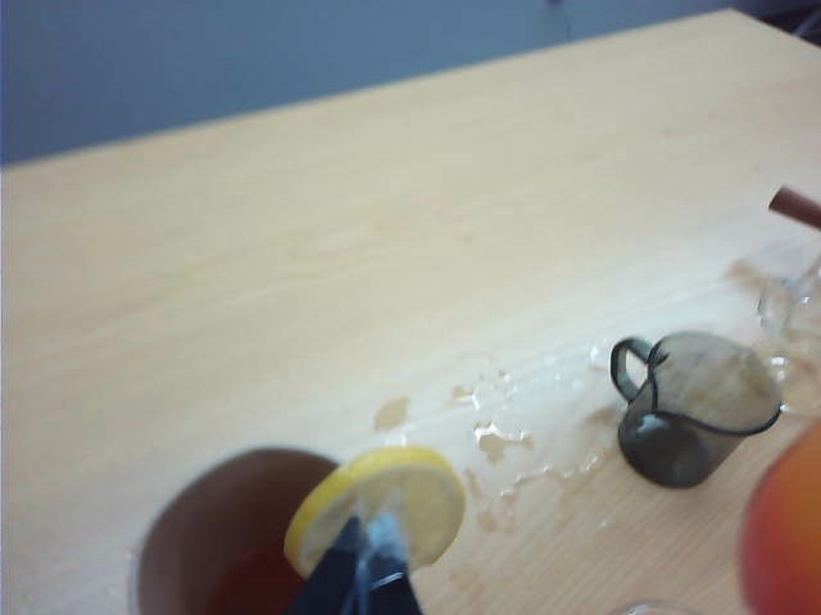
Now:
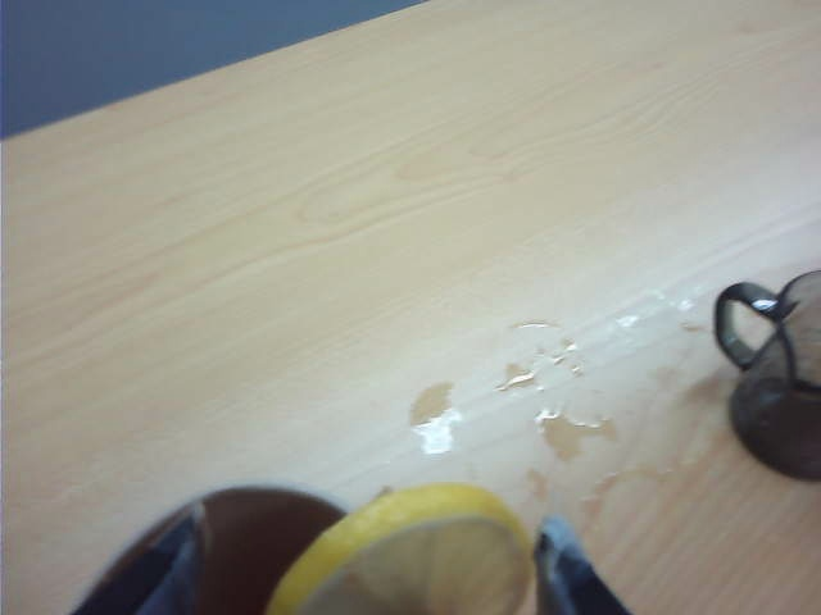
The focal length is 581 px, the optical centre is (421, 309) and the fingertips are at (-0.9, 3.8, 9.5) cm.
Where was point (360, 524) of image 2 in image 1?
[360, 464]
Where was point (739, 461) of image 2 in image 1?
[621, 471]
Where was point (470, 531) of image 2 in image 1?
[426, 478]
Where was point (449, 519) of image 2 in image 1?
[416, 467]
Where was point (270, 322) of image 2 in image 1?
[264, 338]
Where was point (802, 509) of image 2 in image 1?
[663, 508]
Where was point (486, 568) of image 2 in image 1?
[434, 504]
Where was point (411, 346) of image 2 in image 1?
[378, 367]
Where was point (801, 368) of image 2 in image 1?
[670, 403]
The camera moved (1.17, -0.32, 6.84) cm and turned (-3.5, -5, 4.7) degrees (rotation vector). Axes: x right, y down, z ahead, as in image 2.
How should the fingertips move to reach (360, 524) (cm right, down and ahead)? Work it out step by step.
In image 1: (360, 464)
Lens distortion: small
With the camera's turn undone = (360, 464) rotated by (3.5, 5, -4.7) degrees = (423, 428)
Parallax in y = 428 - 524 = -96 px
Pixels from centre = 428 - 309 = 119 px
Depth = (focal length * move down - pixels from centre * move ahead) / parallax = (581 * (-0.32) - 119 * 6.84) / (-96) = (-185.92 - 813.96) / (-96) = -999.88 / (-96) = 10.4 cm
Right of the camera = (x - centre x) * depth / focal length = (360 - 421) * 10.4 / 581 = -1.1 cm
Down from the camera = (y - centre y) * depth / focal length = (524 - 309) * 10.4 / 581 = 3.8 cm
Offset = (right, down, depth) - fingertips = (-1.1, 3.8, 10.4) - (-0.9, 3.8, 9.5) = (-0.2, 0.0, 0.9) cm
Between the fingers? maybe
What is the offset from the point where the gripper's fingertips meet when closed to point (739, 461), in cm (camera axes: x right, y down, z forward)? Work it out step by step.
In image 1: (621, 471)
Lens distortion: small
With the camera's turn undone = (621, 471) rotated by (3.5, 5, -4.7) degrees = (688, 419)
Parallax in x = 688 - 739 = -51 px
Pixels from centre = 688 - 421 = 267 px
Depth = (focal length * move right - pixels from centre * move ahead) / parallax = (581 * 1.17 - 267 * 6.84) / (-51) = (679.77 - 1826.28) / (-51) = -1146.51 / (-51) = 22.5 cm
Right of the camera = (x - centre x) * depth / focal length = (739 - 421) * 22.5 / 581 = 12.3 cm
Down from the camera = (y - centre y) * depth / focal length = (461 - 309) * 22.5 / 581 = 5.9 cm
Offset = (right, down, depth) - fingertips = (12.3, 5.9, 22.5) - (-0.9, 3.8, 9.5) = (13.2, 2.1, 13.0) cm
Between the fingers? no
